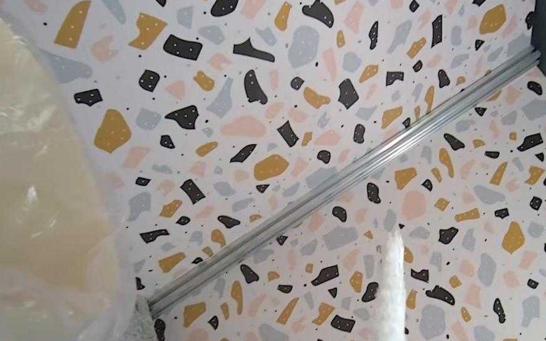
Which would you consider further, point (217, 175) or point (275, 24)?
point (217, 175)

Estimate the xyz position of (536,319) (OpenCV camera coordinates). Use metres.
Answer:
(0.447, 0.236, 0.598)

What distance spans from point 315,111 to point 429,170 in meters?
0.275

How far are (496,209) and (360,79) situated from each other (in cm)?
34.7

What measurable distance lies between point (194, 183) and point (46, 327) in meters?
0.590

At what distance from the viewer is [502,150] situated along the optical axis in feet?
2.572

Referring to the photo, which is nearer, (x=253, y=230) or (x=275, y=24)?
(x=275, y=24)

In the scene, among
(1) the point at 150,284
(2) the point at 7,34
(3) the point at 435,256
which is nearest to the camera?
(2) the point at 7,34

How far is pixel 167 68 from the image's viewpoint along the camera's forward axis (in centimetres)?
61.8

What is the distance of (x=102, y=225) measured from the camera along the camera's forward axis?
0.253 metres

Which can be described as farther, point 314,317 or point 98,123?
point 314,317

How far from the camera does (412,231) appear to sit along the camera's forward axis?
2.532 feet

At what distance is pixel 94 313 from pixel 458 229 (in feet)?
2.286

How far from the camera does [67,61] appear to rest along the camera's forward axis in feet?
1.887

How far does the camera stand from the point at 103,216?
0.845 feet

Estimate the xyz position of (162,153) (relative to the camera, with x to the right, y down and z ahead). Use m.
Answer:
(-0.152, -0.016, 0.696)

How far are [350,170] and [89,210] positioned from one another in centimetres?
66.0

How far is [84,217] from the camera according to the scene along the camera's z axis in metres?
0.255

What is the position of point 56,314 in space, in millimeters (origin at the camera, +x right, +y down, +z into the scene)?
(-75, 50, 170)

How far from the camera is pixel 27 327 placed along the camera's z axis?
6.31 inches

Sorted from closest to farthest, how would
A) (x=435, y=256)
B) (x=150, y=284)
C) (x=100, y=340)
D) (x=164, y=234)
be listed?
(x=100, y=340), (x=435, y=256), (x=164, y=234), (x=150, y=284)

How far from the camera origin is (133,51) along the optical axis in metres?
0.590

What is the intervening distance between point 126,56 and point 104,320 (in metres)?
0.448
